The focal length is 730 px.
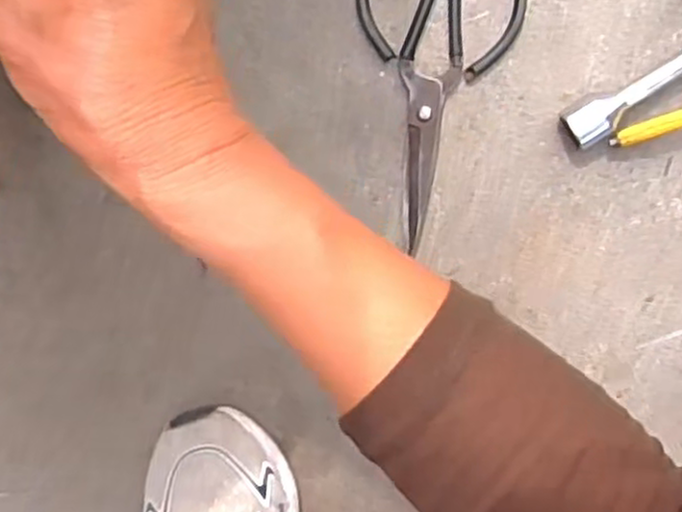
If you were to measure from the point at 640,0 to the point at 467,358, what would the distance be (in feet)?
1.106

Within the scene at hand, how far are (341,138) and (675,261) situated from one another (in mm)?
257

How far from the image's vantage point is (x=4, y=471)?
60.1cm

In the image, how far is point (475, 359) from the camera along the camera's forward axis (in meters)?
0.258

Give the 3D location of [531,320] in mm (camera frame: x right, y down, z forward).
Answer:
(139, 47, 527)

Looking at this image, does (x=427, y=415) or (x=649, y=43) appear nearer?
(x=427, y=415)

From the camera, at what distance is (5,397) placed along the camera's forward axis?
0.584 metres

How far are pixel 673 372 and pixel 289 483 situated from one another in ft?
0.962

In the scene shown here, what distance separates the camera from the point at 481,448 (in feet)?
0.831

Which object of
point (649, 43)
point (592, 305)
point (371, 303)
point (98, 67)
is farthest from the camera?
point (592, 305)

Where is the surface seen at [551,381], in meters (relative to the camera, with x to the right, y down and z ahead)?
(0.076, 0.045, 0.263)

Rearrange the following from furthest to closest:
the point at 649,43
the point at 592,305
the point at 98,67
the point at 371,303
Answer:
the point at 592,305 → the point at 649,43 → the point at 371,303 → the point at 98,67

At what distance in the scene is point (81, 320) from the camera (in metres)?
0.557

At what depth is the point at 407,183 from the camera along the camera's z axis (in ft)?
1.679

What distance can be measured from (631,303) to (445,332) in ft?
1.026

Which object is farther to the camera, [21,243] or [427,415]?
[21,243]

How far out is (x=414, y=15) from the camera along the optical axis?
489 millimetres

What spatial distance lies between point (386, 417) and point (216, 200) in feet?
0.310

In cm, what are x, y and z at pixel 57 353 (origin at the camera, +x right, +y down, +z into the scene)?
(-19.4, 6.5, 56.8)

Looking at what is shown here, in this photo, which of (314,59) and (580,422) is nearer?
(580,422)

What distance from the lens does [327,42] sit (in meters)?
0.499

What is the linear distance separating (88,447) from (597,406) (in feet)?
1.404

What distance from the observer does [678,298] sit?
0.515 metres
